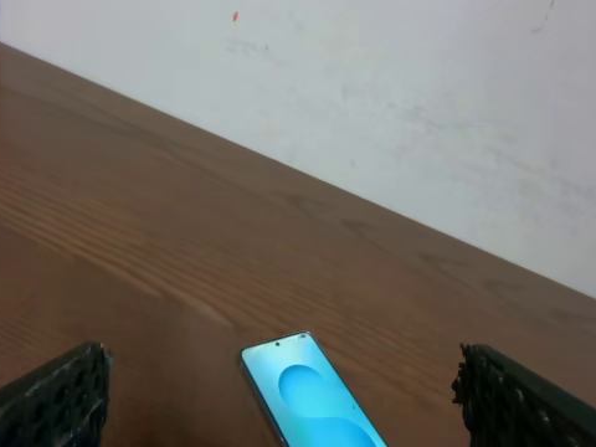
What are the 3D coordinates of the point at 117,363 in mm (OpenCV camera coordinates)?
(-117, 91, 256)

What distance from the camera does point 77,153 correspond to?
43.3 centimetres

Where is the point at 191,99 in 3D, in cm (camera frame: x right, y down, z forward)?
(-16.0, -18.5, 59.9)

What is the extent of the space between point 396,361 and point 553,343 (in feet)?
0.84

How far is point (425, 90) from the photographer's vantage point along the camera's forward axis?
54.9cm

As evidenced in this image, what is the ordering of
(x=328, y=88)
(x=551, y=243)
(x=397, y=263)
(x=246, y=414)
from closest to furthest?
1. (x=246, y=414)
2. (x=397, y=263)
3. (x=328, y=88)
4. (x=551, y=243)

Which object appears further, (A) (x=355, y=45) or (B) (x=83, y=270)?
(A) (x=355, y=45)

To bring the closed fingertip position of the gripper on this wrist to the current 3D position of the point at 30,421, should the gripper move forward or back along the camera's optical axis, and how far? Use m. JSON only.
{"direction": "back", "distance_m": 0.026}

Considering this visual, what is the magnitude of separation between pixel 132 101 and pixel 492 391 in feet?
2.07

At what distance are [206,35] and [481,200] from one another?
463 mm

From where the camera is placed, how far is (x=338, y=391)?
0.970ft

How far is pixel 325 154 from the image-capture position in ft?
2.00

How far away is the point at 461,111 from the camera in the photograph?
0.56 m

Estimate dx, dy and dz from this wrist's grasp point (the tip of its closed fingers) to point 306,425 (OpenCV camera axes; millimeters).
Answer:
(10, 99, 169)

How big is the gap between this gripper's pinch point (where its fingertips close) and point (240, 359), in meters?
0.21

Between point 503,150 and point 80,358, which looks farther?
point 503,150

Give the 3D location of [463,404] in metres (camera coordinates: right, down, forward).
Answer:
(0.038, 0.042, 0.095)

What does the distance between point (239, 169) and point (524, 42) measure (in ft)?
1.29

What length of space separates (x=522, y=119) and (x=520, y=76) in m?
0.06

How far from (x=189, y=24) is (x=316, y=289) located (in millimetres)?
411

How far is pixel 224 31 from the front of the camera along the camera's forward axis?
550 millimetres

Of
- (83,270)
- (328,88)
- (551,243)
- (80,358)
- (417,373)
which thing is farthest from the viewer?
(551,243)

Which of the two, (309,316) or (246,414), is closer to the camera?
(246,414)

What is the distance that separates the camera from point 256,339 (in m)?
0.32

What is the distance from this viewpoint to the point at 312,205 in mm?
544

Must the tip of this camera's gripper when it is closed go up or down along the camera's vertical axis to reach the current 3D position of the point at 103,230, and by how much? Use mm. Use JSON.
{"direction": "up", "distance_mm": 28}

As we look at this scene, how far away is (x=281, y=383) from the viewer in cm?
28.3
